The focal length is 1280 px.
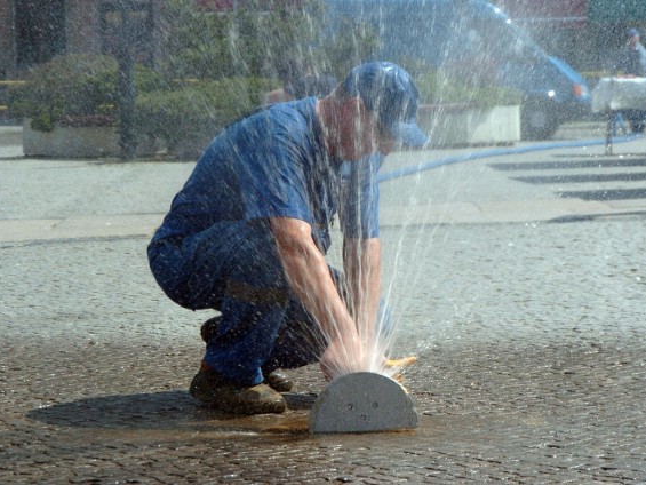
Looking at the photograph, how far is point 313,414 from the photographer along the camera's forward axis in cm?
386

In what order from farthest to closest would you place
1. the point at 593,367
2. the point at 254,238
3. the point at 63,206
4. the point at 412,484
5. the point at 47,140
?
the point at 47,140 → the point at 63,206 → the point at 593,367 → the point at 254,238 → the point at 412,484

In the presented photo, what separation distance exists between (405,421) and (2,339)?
2.50 metres

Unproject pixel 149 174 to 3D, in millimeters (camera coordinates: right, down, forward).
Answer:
(-2075, -812, 15229)

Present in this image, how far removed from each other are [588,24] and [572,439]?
23.5m

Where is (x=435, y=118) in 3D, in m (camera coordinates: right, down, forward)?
(1.64, -1.82, 18.70)

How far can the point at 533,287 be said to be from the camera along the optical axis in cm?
696

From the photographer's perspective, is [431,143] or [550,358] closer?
[550,358]

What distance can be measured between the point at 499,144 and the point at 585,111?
9.84 feet

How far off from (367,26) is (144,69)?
11.9ft

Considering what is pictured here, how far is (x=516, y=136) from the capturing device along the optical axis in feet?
64.7

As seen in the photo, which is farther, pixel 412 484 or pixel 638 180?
pixel 638 180

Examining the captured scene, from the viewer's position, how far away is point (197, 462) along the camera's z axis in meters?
3.58

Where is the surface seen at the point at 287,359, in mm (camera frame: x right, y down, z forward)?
(-121, 400, 4352)

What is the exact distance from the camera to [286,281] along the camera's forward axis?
4.00 meters

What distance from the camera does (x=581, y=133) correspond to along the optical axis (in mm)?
21713

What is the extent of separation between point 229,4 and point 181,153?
704cm

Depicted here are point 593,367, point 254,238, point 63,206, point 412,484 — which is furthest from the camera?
point 63,206

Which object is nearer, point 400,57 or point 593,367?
point 593,367

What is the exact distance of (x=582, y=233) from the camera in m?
9.18

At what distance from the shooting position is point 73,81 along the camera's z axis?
60.4 feet

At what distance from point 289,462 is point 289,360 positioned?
2.70 ft

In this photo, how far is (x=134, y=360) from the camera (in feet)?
17.3
